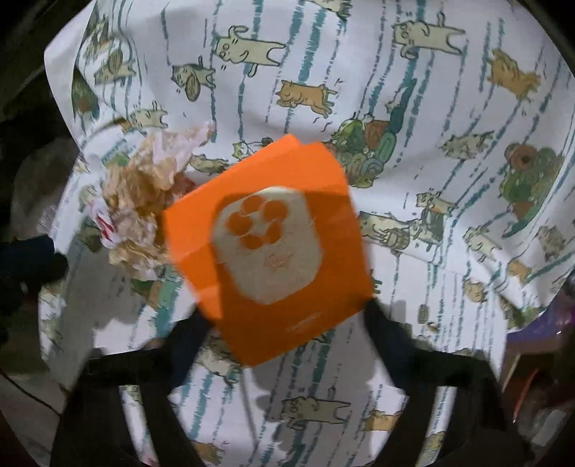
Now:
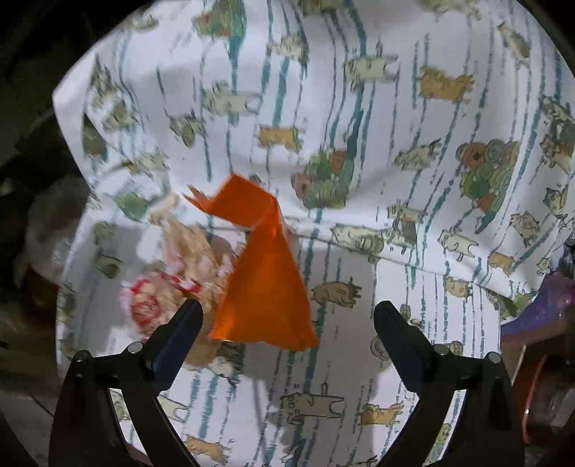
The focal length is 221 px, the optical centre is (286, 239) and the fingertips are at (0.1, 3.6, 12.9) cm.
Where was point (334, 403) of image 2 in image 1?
[340, 409]
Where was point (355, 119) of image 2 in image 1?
[404, 87]
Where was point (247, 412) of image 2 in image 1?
[244, 415]
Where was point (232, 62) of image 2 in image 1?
[256, 6]
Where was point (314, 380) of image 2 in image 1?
[321, 383]
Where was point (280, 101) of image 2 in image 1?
[310, 55]
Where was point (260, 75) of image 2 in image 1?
[289, 22]
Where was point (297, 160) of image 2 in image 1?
[324, 126]
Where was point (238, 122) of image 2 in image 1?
[256, 73]
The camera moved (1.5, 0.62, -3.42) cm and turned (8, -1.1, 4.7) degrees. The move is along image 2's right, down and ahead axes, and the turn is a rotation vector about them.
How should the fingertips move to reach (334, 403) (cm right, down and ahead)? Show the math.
Match in image 1: (340, 409)
Lens distortion: too large to triangulate
Depth by eye ≈ 14.3 cm
Right of the camera ≈ 4.0 cm
Down from the camera ≈ 13.7 cm
From the fingertips = (right, down, depth) - fingertips = (4.0, 13.7, 14.3) - (0.1, 3.6, 12.9) = (3.9, 10.1, 1.4) cm
Between the fingers? no
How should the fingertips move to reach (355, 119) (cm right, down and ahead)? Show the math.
Match in image 1: (404, 87)
Lens distortion: too large to triangulate
Depth by eye ≈ 14.1 cm
Right of the camera ≈ 5.1 cm
Down from the camera ≈ -8.9 cm
From the fingertips = (right, down, depth) - fingertips = (5.1, -8.9, 14.1) - (0.1, 3.6, 12.9) = (5.0, -12.5, 1.2) cm
Between the fingers? no
